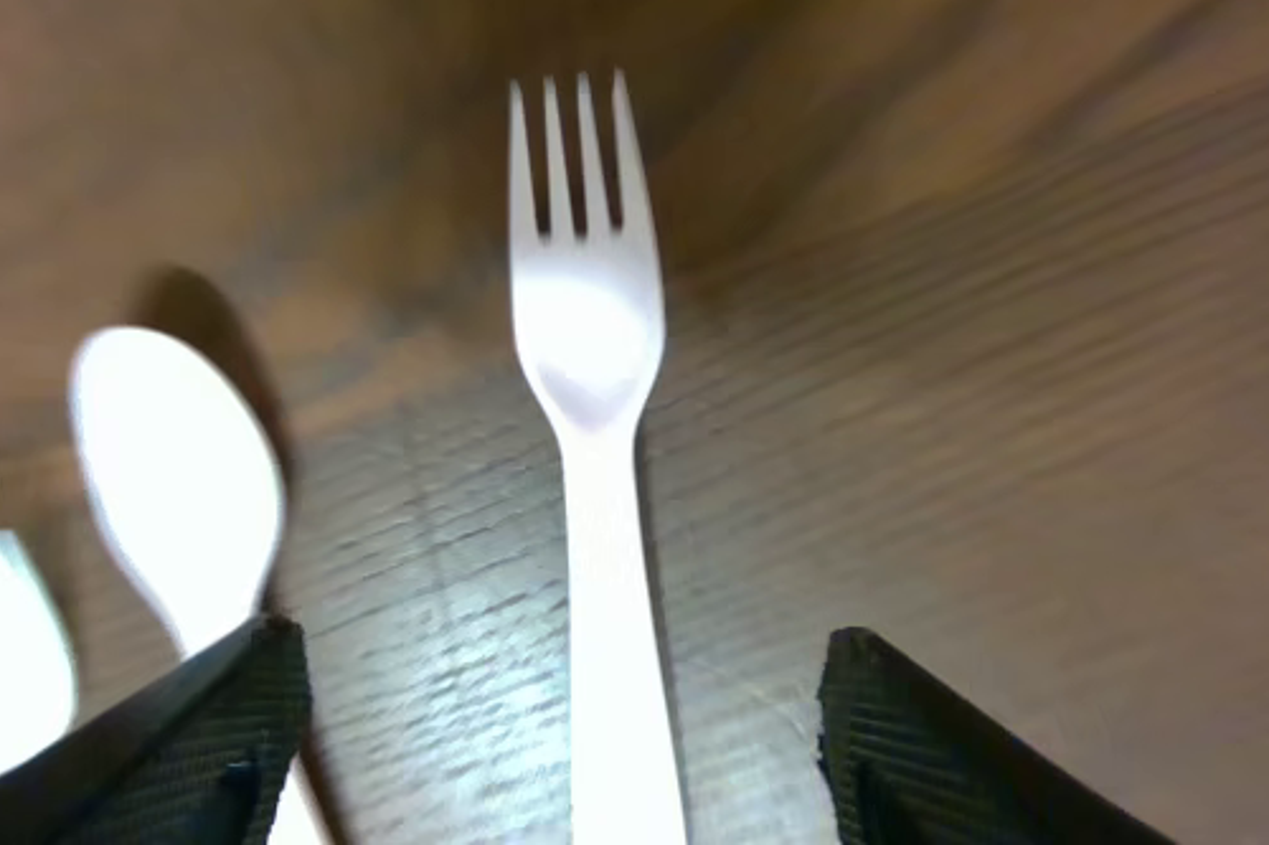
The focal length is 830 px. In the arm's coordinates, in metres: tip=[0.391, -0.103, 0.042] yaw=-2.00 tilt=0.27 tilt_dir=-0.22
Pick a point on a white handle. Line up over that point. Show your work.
White handle: pixel (625, 770)
Where the gripper would land: (576, 533)
Gap right in the image ~ 0.010 m
Gap up in the image ~ -0.047 m
Image right, in the arm's axes = (cos(yaw), sin(yaw)) = (cos(-2.00), sin(-2.00)) = (-0.416, -0.909)
Image up, in the arm's axes = (-sin(yaw), cos(yaw)) = (0.909, -0.416)
Move = gap right * image right + gap up * image up = 0.010 * (-0.416, -0.909) + (-0.047) * (0.909, -0.416) = (-0.047, 0.010) m
New position = tip + move = (0.391, -0.103) + (-0.047, 0.010) = (0.344, -0.093) m
Distance to move = sqrt((-0.047)**2 + 0.010**2) = 0.048 m
Lined up to begin with (within 0.02 m)? 0.048 >= 0.02, so no
